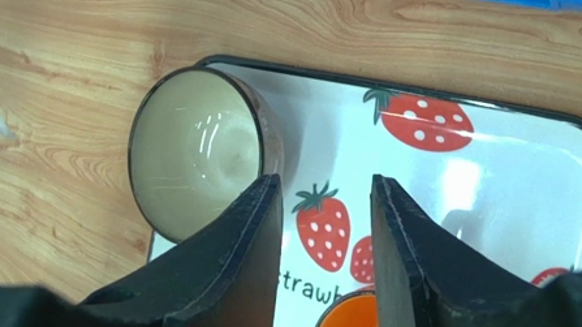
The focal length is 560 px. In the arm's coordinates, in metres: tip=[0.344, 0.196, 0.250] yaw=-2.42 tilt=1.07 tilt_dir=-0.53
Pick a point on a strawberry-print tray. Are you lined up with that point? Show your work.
Strawberry-print tray: pixel (516, 175)
Going straight down, the gripper lands at: (514, 181)
Gap right in the image ≈ 0.001 m
Gap up in the image ≈ 0.004 m
Image right, in the arm's axes = (cos(yaw), sin(yaw)) = (cos(-2.42), sin(-2.42)) = (-0.751, -0.661)
Image up, in the arm's axes = (-sin(yaw), cos(yaw)) = (0.661, -0.751)
Move = gap right * image right + gap up * image up = 0.001 * (-0.751, -0.661) + 0.004 * (0.661, -0.751) = (0.002, -0.004) m
Target = tip + move = (0.344, 0.196) + (0.002, -0.004) = (0.346, 0.192) m
Length of the move = sqrt(0.002^2 + (-0.004)^2) = 0.004 m
Lined up (within 0.02 m)? 0.004 < 0.02, so yes
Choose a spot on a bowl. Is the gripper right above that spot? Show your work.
Bowl: pixel (203, 136)
Going straight down, the gripper lands at: (514, 181)
Gap right in the image ≈ -0.241 m
Gap up in the image ≈ 0.036 m
Image right, in the arm's axes = (cos(yaw), sin(yaw)) = (cos(-2.42), sin(-2.42)) = (-0.751, -0.661)
Image up, in the arm's axes = (-sin(yaw), cos(yaw)) = (0.661, -0.751)
Move = gap right * image right + gap up * image up = -0.241 * (-0.751, -0.661) + 0.036 * (0.661, -0.751) = (0.205, 0.132) m
Target = tip + move = (0.344, 0.196) + (0.205, 0.132) = (0.549, 0.328) m
Length of the move = sqrt(0.205^2 + 0.132^2) = 0.244 m
Lined up (within 0.02 m)? 0.244 >= 0.02, so no
